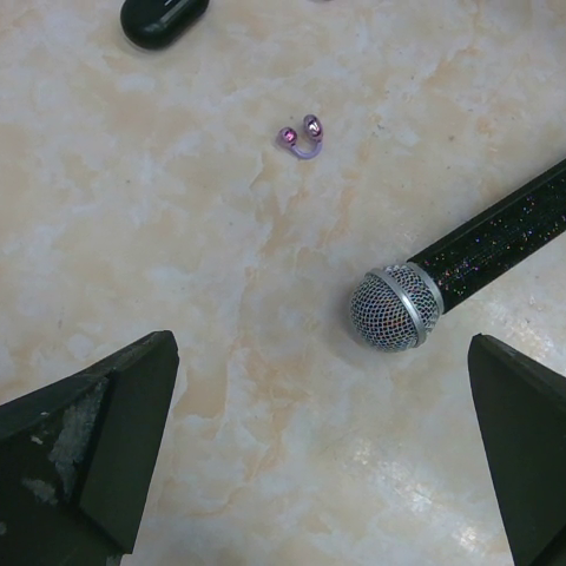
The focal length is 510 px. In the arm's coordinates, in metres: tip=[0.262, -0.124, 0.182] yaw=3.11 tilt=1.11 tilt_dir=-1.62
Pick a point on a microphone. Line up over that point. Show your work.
Microphone: pixel (412, 291)
Spot straight below the gripper: (308, 381)
Offset right in the image ≈ 0.056 m
Offset up in the image ≈ 0.045 m
Image right, in the arm's axes = (cos(yaw), sin(yaw)) = (cos(3.11), sin(3.11)) = (-1.000, 0.032)
Image up, in the arm's axes = (-sin(yaw), cos(yaw)) = (-0.032, -1.000)
Move = offset right * image right + offset up * image up = 0.056 * (-1.000, 0.032) + 0.045 * (-0.032, -1.000) = (-0.057, -0.043) m
Goal = tip + move = (0.262, -0.124) + (-0.057, -0.043) = (0.205, -0.167) m
Length of the move = sqrt((-0.057)^2 + (-0.043)^2) = 0.071 m
Lined up before moving (within 0.02 m)? 0.071 >= 0.02, so no
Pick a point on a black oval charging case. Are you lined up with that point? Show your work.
Black oval charging case: pixel (152, 22)
Spot straight below the gripper: (308, 381)
Offset right in the image ≈ -0.104 m
Offset up in the image ≈ 0.229 m
Image right, in the arm's axes = (cos(yaw), sin(yaw)) = (cos(3.11), sin(3.11)) = (-1.000, 0.032)
Image up, in the arm's axes = (-sin(yaw), cos(yaw)) = (-0.032, -1.000)
Move = offset right * image right + offset up * image up = -0.104 * (-1.000, 0.032) + 0.229 * (-0.032, -1.000) = (0.097, -0.232) m
Goal = tip + move = (0.262, -0.124) + (0.097, -0.232) = (0.359, -0.356) m
Length of the move = sqrt(0.097^2 + (-0.232)^2) = 0.251 m
Lined up (within 0.02 m)? 0.251 >= 0.02, so no
